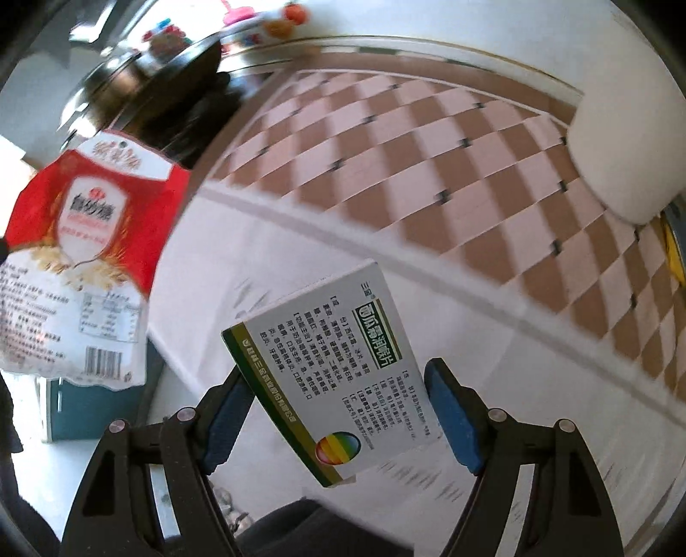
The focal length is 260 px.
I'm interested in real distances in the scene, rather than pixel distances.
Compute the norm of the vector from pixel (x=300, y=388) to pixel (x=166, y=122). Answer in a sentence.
That's roughly 44.8 centimetres.
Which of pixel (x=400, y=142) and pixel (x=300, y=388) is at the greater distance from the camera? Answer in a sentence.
I'd go with pixel (x=400, y=142).
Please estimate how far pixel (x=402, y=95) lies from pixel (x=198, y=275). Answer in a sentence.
That's roughly 34.7 centimetres.
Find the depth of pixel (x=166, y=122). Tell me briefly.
About 28.6 centimetres from the camera.
